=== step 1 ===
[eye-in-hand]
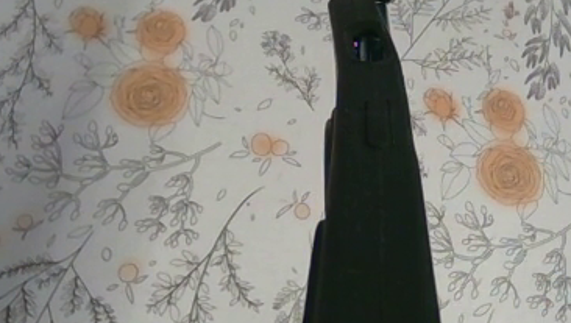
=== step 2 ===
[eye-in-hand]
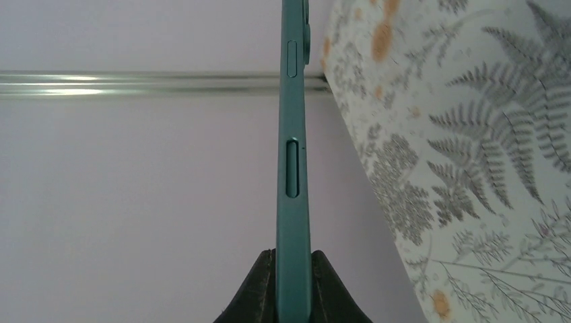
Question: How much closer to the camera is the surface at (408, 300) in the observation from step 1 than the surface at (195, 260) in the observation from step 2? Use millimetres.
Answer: 240 millimetres

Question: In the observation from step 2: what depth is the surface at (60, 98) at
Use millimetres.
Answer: 421 millimetres

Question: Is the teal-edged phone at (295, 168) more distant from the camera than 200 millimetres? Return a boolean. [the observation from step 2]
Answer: False

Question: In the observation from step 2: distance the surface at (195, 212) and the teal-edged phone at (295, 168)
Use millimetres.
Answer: 296 millimetres

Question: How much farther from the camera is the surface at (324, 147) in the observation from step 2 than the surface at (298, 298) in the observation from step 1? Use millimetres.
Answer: 105 millimetres

